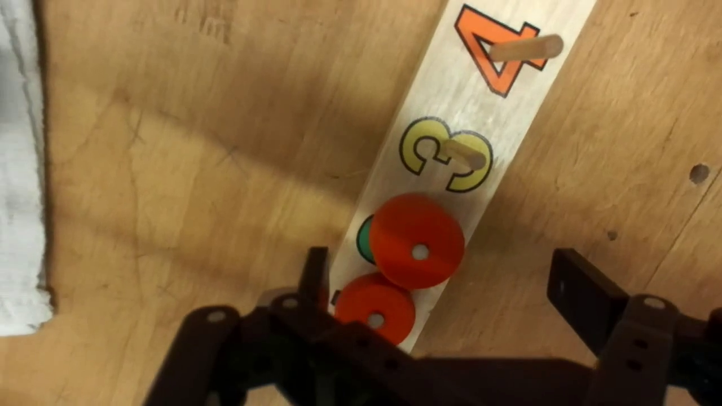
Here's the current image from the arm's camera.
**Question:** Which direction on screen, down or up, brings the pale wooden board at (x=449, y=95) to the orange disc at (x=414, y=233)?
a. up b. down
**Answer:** b

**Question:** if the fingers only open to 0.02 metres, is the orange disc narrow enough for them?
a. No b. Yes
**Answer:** a

